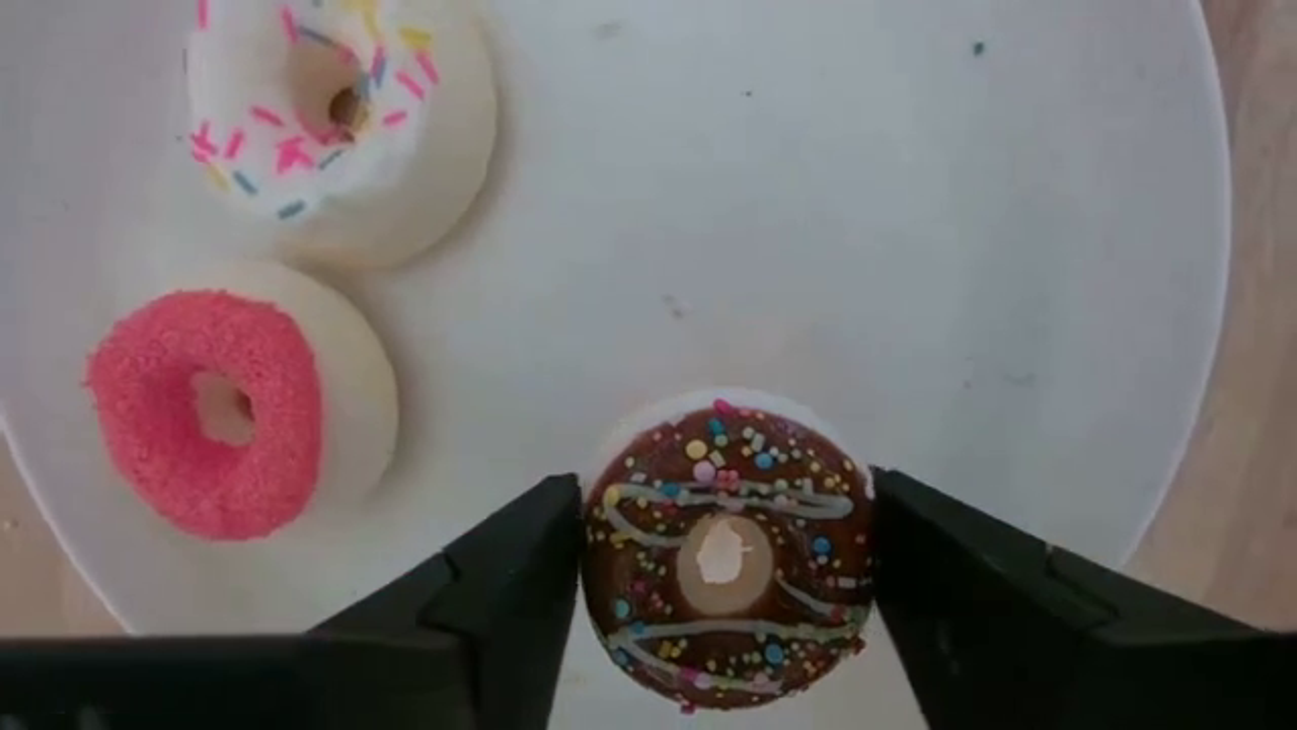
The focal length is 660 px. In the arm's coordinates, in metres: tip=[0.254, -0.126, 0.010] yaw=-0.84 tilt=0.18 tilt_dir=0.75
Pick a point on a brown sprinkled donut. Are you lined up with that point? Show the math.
Brown sprinkled donut: at (724, 562)
Spot straight below the gripper: (714, 485)
Offset right in the picture: about 0.000 m
Offset up in the picture: about -0.005 m
Picture right, in the arm's axes = (cos(yaw), sin(yaw)) = (cos(-0.84), sin(-0.84)) = (0.667, -0.745)
Picture up, in the arm's axes = (-sin(yaw), cos(yaw)) = (0.745, 0.667)
Move = offset right * picture right + offset up * picture up = 0.000 * (0.667, -0.745) + (-0.005) * (0.745, 0.667) = (-0.004, -0.003) m
New position = tip + move = (0.254, -0.126) + (-0.004, -0.003) = (0.250, -0.129) m
Length of the move = sqrt((-0.004)^2 + (-0.003)^2) = 0.005 m
Lined up (within 0.02 m)? 0.005 < 0.02, so yes
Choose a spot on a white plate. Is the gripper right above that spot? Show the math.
White plate: at (973, 242)
Spot straight below the gripper: (714, 485)
Offset right in the picture: about 0.042 m
Offset up in the picture: about 0.041 m
Picture right, in the arm's axes = (cos(yaw), sin(yaw)) = (cos(-0.84), sin(-0.84)) = (0.667, -0.745)
Picture up, in the arm's axes = (-sin(yaw), cos(yaw)) = (0.745, 0.667)
Move = offset right * picture right + offset up * picture up = 0.042 * (0.667, -0.745) + 0.041 * (0.745, 0.667) = (0.059, -0.004) m
New position = tip + move = (0.254, -0.126) + (0.059, -0.004) = (0.313, -0.130) m
Length of the move = sqrt(0.059^2 + (-0.004)^2) = 0.059 m
Lined up (within 0.02 m)? 0.059 >= 0.02, so no
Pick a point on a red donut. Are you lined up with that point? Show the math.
Red donut: at (213, 412)
Spot straight below the gripper: (714, 485)
Offset right in the picture: about -0.088 m
Offset up in the picture: about 0.011 m
Picture right, in the arm's axes = (cos(yaw), sin(yaw)) = (cos(-0.84), sin(-0.84)) = (0.667, -0.745)
Picture up, in the arm's axes = (-sin(yaw), cos(yaw)) = (0.745, 0.667)
Move = offset right * picture right + offset up * picture up = -0.088 * (0.667, -0.745) + 0.011 * (0.745, 0.667) = (-0.051, 0.073) m
New position = tip + move = (0.254, -0.126) + (-0.051, 0.073) = (0.203, -0.053) m
Length of the move = sqrt((-0.051)^2 + 0.073^2) = 0.089 m
Lined up (within 0.02 m)? 0.089 >= 0.02, so no
